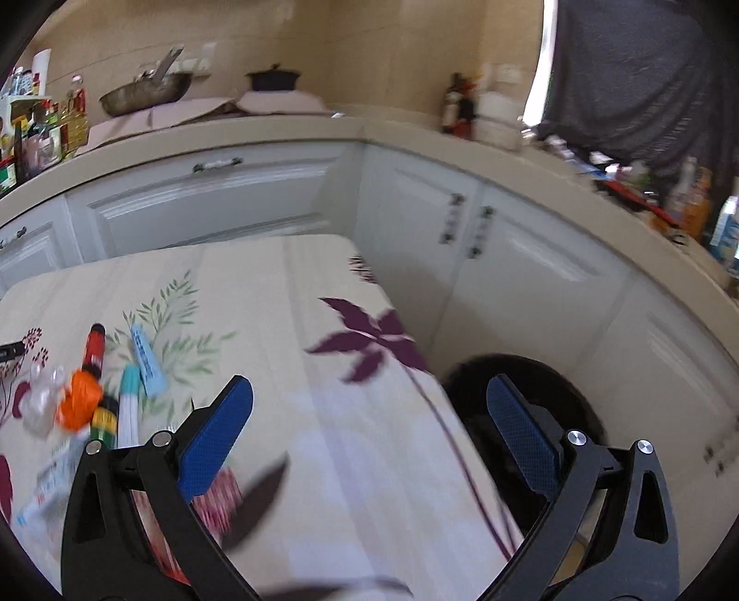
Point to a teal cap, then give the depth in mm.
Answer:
(131, 379), 177 mm

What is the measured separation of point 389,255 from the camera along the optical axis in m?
0.805

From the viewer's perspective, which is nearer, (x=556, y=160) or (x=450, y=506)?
(x=450, y=506)

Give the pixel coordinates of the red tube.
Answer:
(94, 347)

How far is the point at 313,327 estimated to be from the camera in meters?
0.282

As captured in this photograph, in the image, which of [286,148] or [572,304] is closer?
[572,304]

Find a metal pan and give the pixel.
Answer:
(142, 94)

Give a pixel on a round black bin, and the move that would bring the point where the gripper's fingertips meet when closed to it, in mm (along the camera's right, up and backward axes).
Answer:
[462,383], offset (122, -80, -237)

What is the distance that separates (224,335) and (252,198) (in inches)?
20.00

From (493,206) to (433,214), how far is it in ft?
0.526

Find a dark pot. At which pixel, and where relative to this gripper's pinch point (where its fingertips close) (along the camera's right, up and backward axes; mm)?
(273, 78), offset (-313, 732, -537)

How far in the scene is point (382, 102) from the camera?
0.765 m

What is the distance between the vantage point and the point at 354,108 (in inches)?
33.85

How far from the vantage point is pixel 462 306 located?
2.129ft

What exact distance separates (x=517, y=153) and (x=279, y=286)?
0.970 m

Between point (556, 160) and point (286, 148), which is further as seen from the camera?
point (556, 160)

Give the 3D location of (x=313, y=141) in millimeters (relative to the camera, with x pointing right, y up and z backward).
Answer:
(-150, 403, -645)

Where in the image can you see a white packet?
(50, 481)

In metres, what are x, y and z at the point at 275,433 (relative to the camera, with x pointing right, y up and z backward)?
(-0.071, -0.099, -0.186)

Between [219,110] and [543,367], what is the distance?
844mm

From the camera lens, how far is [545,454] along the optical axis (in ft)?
0.208

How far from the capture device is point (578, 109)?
65.2 cm

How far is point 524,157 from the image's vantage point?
825 mm
